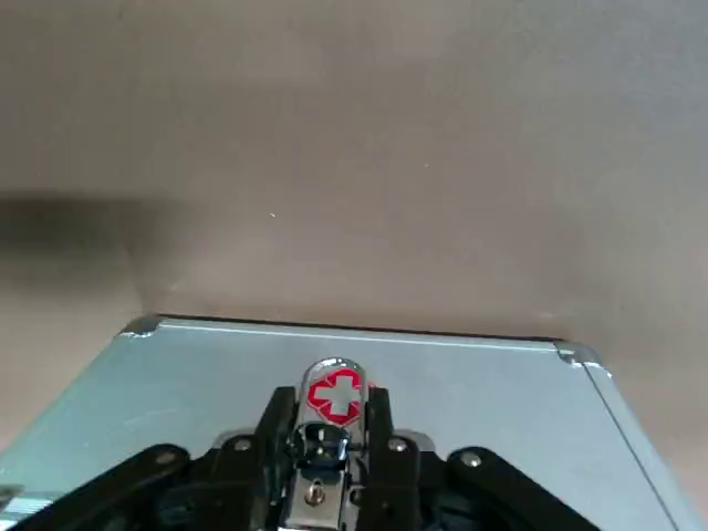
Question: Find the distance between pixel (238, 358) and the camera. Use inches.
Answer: 8.2 in

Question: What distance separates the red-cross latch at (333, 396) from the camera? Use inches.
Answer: 6.1 in

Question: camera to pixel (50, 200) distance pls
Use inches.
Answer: 8.8 in

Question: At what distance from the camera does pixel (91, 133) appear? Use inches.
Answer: 8.0 in

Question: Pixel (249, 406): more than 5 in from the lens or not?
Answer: Yes

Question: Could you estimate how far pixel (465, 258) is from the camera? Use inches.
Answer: 8.3 in

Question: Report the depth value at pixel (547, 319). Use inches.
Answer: 8.7 in

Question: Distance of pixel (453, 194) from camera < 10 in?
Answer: Yes

